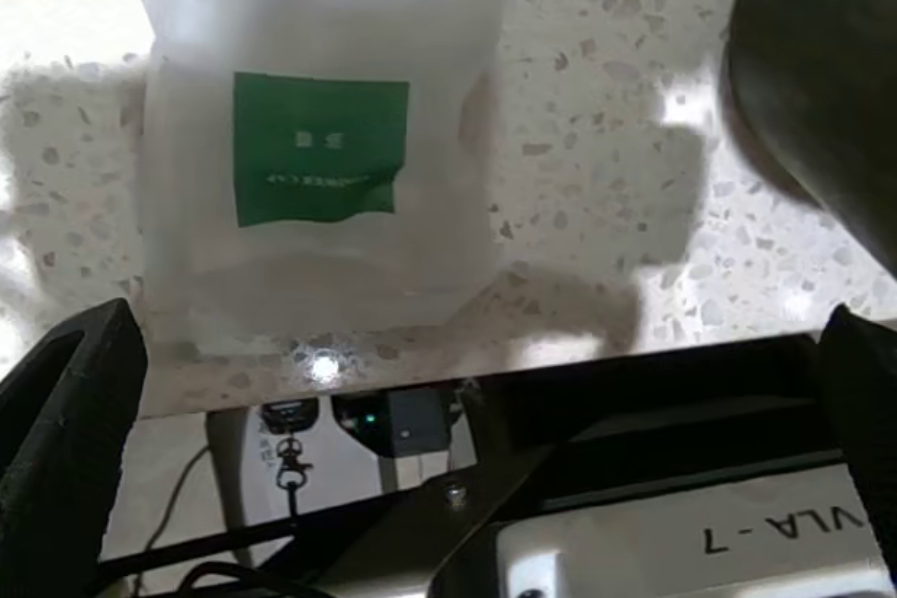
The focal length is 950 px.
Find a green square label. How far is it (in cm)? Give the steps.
Pixel: (320, 129)
Endpoints: (234, 150), (404, 150)
Span in pixels = 404 - 234 = 170 px
Real span ≈ 2.9 cm
Depth = focal length * real span / span in pixels = 950 * 2.9 / 170 = 16.2 cm
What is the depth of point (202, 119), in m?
0.16
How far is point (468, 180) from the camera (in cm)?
17.8
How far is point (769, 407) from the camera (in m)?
0.42
